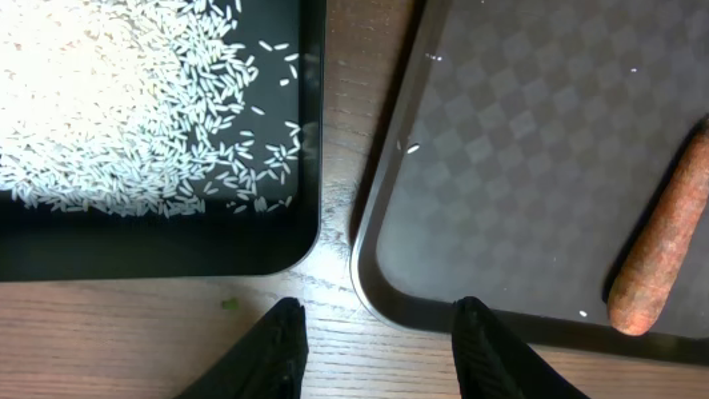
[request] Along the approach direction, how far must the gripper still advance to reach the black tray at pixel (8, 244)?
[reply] 3.3 in
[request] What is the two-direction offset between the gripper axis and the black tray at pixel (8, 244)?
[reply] Left: 6.4 in; down: 1.7 in
